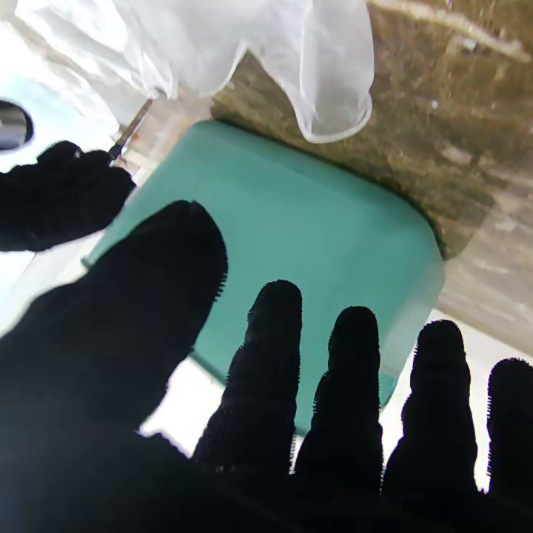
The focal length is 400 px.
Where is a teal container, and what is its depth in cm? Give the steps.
Pixel: (322, 232)
Edge pixels: (209, 371), (340, 170)
Span in the image = √((340 − 209)² + (371 − 170)²) = 240 px
Real span ≈ 14.3 cm
Distance from the camera = focal length × real span ÷ span in the image = 400 × 14.3 ÷ 240 = 23.8 cm
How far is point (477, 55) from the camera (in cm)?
11.8
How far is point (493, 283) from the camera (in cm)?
30.7
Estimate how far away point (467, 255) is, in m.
0.280
